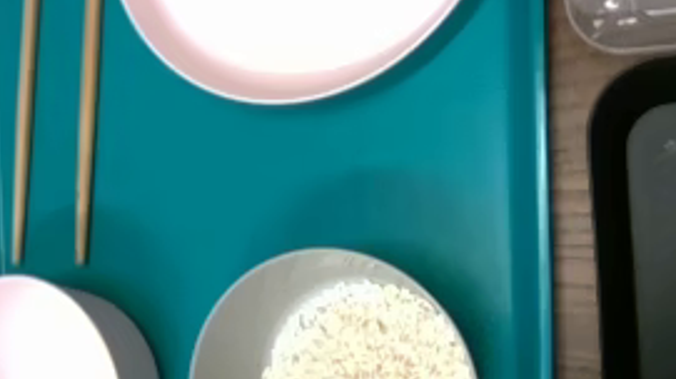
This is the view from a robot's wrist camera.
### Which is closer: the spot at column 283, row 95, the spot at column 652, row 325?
spot at column 652, row 325

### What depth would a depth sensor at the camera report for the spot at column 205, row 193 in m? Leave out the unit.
0.378

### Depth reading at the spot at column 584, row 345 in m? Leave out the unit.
0.310

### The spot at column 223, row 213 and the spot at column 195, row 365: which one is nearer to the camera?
spot at column 195, row 365

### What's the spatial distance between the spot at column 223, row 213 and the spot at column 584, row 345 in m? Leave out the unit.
0.169

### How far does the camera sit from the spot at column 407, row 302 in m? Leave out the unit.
0.328

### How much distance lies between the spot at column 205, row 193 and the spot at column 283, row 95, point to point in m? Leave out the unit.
0.063

